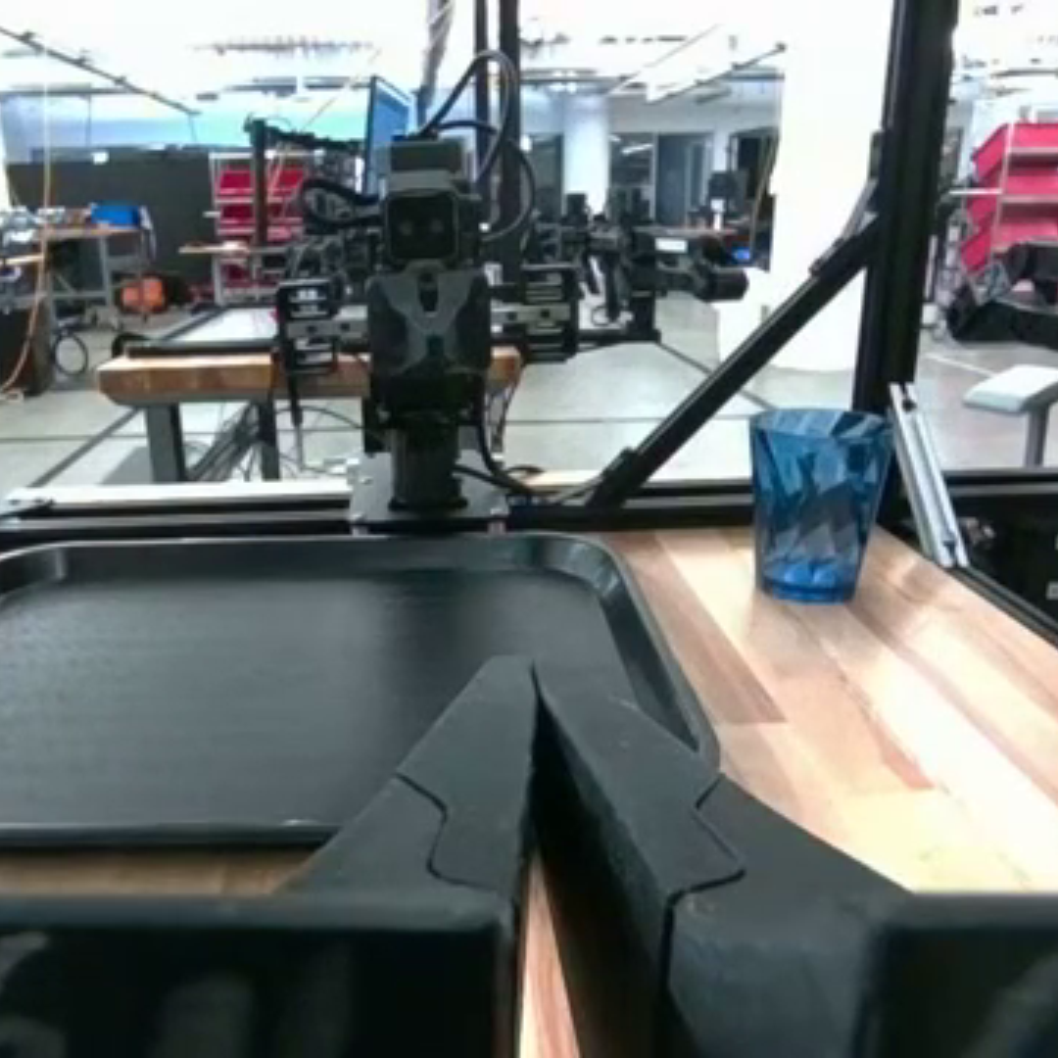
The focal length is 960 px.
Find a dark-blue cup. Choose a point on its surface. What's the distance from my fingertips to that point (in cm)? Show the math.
Where the fingertips would meet: at (538, 704), depth ≈ 11.0 cm
Dark-blue cup: at (818, 451), depth ≈ 60.6 cm
Forward = object depth - fingertip depth = 60.6 - 11.0 = 49.6 cm
Right of the fingertips ≈ 22.5 cm
Down from the fingertips ≈ -7.5 cm
Total distance = sqrt(forward^2 + right^2 + down^2) = sqrt(49.6^2 + 22.5^2 + (-7.5)^2) = 55.0 cm
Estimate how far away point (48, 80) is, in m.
4.85
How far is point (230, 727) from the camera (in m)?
0.50
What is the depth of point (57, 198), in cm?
510.3
